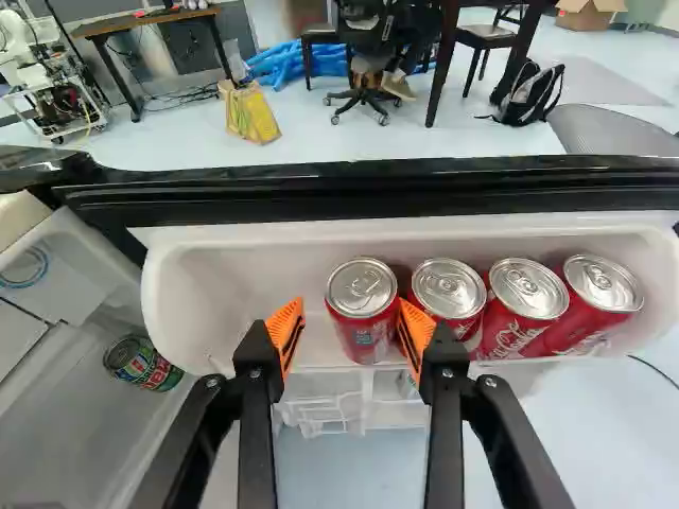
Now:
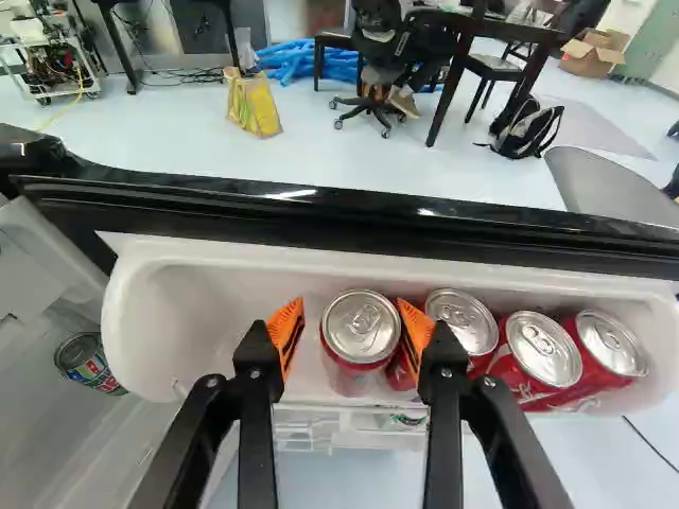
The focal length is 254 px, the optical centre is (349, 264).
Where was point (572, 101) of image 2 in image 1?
[574, 58]
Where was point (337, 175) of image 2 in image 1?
hidden
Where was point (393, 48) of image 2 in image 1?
[379, 33]
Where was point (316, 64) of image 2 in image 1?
[306, 63]
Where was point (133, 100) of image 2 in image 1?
[138, 127]
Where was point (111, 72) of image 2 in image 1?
[114, 104]
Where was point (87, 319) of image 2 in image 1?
[127, 323]
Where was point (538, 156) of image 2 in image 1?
[544, 120]
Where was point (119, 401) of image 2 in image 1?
[166, 396]
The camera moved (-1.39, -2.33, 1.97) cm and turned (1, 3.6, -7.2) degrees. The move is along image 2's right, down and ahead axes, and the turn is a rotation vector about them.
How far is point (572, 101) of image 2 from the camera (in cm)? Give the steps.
Match in image 1: (574, 58)
Lens distortion: too large to triangulate
Depth: about 338.6 cm
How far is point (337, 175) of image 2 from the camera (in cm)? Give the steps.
Match in image 1: hidden, so can't triangulate
Depth: about 159.8 cm
